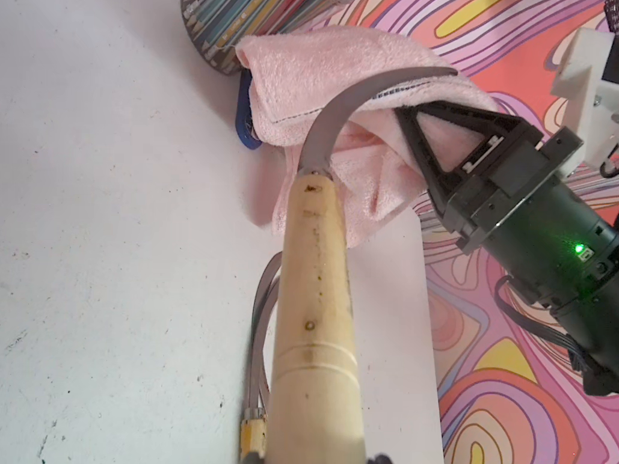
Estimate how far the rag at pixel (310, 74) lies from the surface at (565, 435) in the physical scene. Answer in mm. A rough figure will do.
755mm
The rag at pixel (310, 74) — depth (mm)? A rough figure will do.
276mm
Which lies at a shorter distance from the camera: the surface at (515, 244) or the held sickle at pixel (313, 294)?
the held sickle at pixel (313, 294)
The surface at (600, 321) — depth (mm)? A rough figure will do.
222mm
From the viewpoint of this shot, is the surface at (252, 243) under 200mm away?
no
